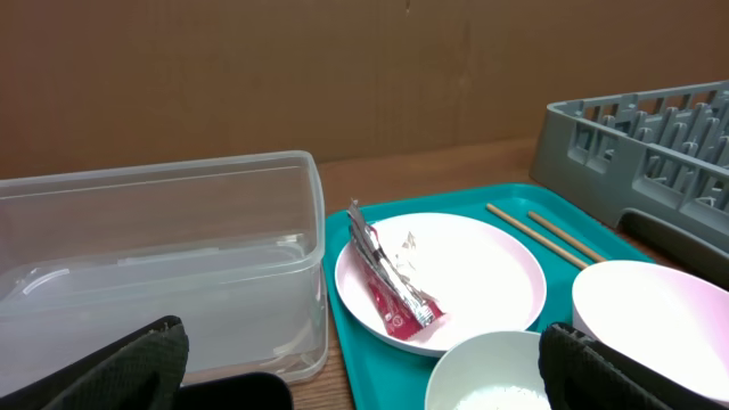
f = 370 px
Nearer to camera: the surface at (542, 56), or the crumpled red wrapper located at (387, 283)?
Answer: The crumpled red wrapper located at (387, 283).
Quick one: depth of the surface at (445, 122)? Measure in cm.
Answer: About 63.3 cm.
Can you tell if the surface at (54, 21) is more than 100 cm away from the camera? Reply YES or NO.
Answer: NO.
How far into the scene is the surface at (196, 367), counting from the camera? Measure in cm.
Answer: About 27.1 cm.
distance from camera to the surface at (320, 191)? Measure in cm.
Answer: About 30.7 cm.
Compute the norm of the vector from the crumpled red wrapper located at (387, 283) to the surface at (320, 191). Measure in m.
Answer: About 0.093 m.
